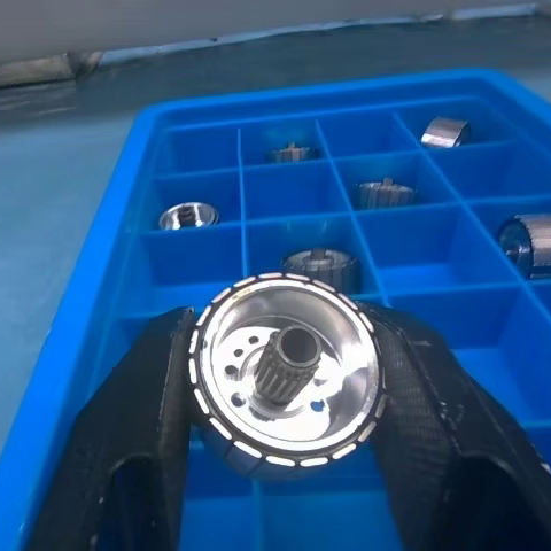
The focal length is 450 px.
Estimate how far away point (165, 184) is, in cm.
26.1
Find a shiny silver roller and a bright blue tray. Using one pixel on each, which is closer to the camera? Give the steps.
Shiny silver roller: at (286, 385), depth ≈ 8.0 cm
Bright blue tray: at (201, 138), depth ≈ 29.7 cm
Comparison: 8.0 < 29.7
Closer to the camera: shiny silver roller
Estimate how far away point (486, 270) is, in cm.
19.2
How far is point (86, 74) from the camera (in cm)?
60.1
